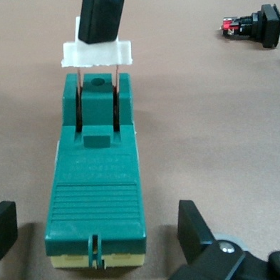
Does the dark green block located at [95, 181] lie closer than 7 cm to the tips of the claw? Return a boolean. True
